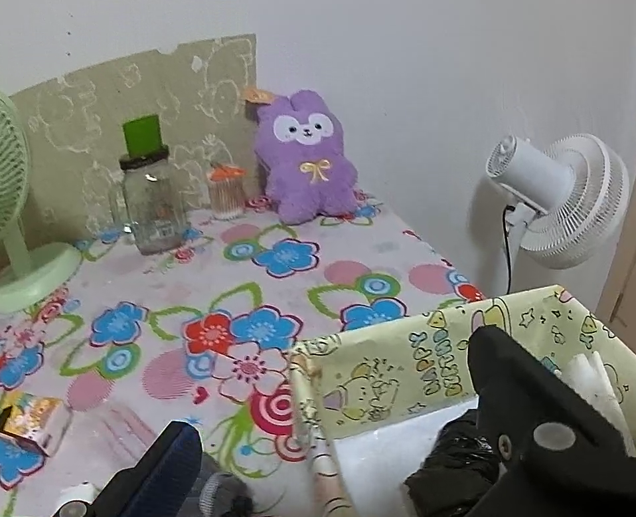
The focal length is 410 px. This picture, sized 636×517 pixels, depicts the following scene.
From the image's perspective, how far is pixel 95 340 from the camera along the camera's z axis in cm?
39.5

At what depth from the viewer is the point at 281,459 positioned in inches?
10.33

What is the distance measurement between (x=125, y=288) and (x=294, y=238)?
234mm

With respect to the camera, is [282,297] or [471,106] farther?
[471,106]

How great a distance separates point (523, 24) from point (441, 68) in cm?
23.4

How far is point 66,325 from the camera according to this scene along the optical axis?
424 millimetres

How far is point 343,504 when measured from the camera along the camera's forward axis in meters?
0.137

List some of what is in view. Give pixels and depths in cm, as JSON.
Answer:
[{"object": "small orange-lidded jar", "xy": [225, 189], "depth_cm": 60.6}, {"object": "floral tablecloth", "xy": [232, 310], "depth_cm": 42.2}, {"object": "purple plush rabbit", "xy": [306, 156], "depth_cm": 57.7}, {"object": "small colourful carton", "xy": [32, 418], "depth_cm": 27.1}, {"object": "white floor fan", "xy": [563, 196], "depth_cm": 65.7}]

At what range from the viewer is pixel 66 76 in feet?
1.685

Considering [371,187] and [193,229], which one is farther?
[371,187]

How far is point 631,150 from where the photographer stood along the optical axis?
0.924 m

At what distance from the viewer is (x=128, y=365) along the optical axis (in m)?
0.358

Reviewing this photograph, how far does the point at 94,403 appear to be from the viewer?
0.317 metres

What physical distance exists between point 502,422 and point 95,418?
0.347 meters

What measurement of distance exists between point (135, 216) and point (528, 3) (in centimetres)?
83.9

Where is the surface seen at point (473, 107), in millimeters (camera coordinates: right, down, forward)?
(304, -316, 750)

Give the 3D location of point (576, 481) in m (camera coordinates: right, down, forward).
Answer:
(0.035, 0.030, 0.042)

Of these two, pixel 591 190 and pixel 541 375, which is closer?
pixel 541 375
